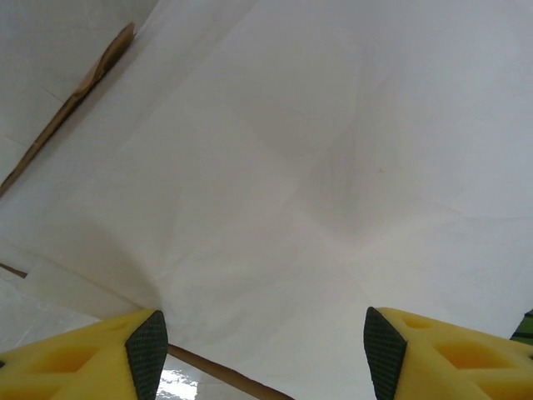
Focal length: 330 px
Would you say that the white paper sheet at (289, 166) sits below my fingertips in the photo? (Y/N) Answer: N.
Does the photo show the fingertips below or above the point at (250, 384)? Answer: Above.
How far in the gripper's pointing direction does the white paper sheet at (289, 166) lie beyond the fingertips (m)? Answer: 0.018 meters.
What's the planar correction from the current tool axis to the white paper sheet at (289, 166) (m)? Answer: Right 0.007 meters, then up 0.041 meters.
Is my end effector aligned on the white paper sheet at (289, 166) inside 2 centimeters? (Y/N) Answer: N.
